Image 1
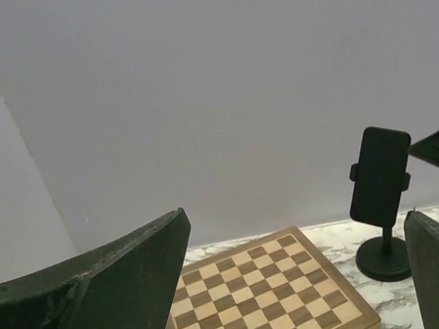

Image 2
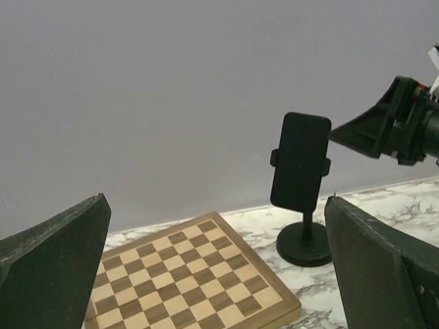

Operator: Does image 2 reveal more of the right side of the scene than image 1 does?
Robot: Yes.
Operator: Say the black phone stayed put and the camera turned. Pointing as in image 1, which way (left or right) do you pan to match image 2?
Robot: Right.
